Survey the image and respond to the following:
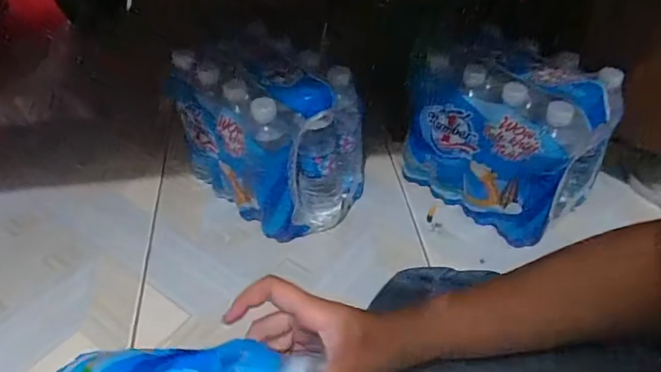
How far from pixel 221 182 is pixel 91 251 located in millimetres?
213

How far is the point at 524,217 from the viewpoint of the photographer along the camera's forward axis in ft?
2.258

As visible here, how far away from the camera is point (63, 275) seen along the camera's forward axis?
0.713 m

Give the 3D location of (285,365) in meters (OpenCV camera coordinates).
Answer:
(-0.032, 0.128, 0.346)

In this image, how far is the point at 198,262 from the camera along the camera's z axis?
699mm

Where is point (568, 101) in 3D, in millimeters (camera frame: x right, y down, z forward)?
(300, -106, 616)

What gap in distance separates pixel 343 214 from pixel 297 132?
0.202 meters

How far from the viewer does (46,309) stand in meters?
0.668

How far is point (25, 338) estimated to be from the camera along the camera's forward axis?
0.633 meters

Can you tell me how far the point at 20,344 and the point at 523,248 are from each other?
0.694 metres

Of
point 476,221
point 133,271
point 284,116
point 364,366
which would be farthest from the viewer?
point 476,221

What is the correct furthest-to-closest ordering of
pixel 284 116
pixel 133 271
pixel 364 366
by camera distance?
pixel 133 271 → pixel 284 116 → pixel 364 366

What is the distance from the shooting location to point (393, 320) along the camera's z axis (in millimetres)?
376

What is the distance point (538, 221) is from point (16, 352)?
0.703 m

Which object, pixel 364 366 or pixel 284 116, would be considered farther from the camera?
pixel 284 116

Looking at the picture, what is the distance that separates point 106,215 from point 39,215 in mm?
106

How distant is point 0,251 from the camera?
0.736 meters

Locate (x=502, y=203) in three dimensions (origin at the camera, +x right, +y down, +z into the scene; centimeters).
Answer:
(25.0, 2.5, 70.4)

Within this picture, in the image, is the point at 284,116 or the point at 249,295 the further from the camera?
the point at 284,116

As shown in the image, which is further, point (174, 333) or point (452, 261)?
point (452, 261)

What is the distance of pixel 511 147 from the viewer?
0.649 metres

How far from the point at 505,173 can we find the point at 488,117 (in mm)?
81

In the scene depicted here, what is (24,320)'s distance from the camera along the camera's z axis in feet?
2.158
